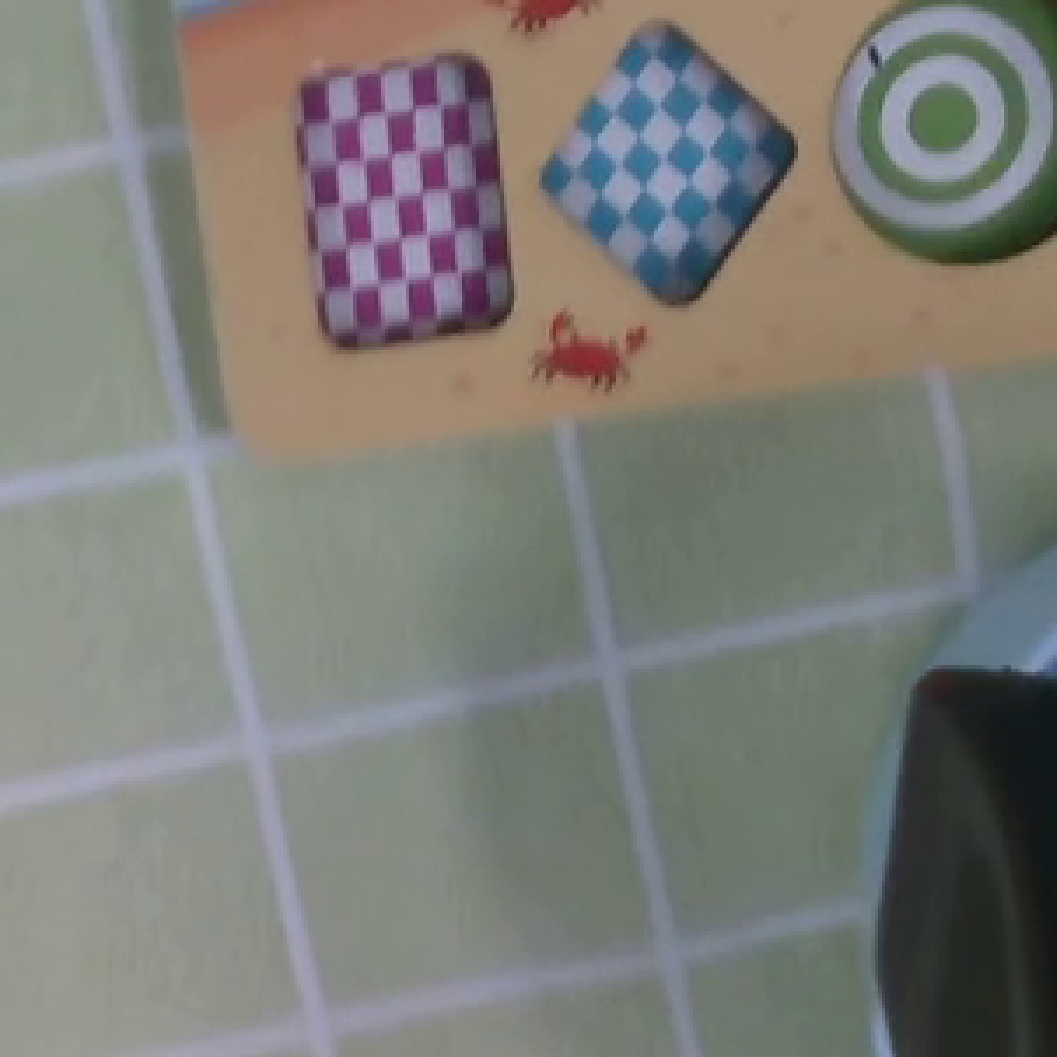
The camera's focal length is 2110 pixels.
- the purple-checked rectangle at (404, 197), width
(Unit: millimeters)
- around 24 mm
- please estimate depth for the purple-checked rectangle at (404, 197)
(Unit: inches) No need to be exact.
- around 10 in
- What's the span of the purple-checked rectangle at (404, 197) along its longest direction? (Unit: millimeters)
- around 33 mm
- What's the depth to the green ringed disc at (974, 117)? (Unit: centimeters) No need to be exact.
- around 26 cm
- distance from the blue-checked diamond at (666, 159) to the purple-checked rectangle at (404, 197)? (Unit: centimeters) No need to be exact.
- around 3 cm
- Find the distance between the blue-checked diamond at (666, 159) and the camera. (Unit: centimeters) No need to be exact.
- around 25 cm
